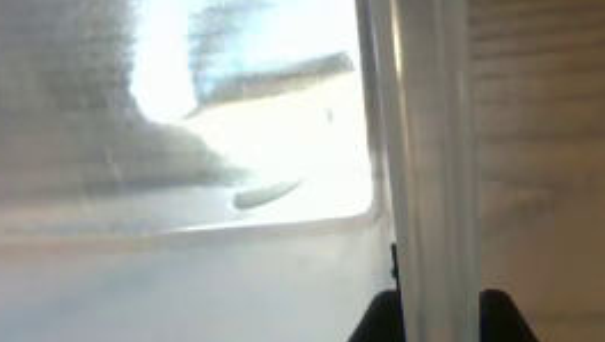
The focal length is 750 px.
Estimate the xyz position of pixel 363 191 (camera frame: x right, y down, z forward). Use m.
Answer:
(0.017, 0.005, 0.201)

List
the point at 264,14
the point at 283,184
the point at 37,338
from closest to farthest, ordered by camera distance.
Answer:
the point at 264,14 < the point at 283,184 < the point at 37,338

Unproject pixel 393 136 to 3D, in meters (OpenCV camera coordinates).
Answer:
(0.023, -0.009, 0.189)

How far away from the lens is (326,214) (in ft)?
0.681

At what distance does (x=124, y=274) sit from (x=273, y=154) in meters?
0.060

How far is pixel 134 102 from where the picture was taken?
0.623 feet

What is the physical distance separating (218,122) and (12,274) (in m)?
0.078

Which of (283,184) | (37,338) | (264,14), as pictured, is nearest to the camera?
(264,14)

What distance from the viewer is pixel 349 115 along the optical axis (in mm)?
187

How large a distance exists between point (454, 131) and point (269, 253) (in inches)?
2.55

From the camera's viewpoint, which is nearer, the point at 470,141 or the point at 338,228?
the point at 470,141

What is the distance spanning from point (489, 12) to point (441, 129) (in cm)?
3.3

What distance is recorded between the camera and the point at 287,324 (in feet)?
0.769

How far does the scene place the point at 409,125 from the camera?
186 mm

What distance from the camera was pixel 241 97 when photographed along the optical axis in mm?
187

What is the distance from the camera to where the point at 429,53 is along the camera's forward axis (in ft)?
0.572

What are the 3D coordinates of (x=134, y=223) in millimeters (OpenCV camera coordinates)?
(-44, 13, 213)

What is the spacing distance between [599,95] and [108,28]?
120 mm

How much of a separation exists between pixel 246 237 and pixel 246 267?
11 millimetres

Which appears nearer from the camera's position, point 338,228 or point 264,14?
point 264,14

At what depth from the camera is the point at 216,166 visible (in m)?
0.200

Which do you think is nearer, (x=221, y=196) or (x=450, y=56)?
(x=450, y=56)

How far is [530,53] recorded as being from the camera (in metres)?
0.174
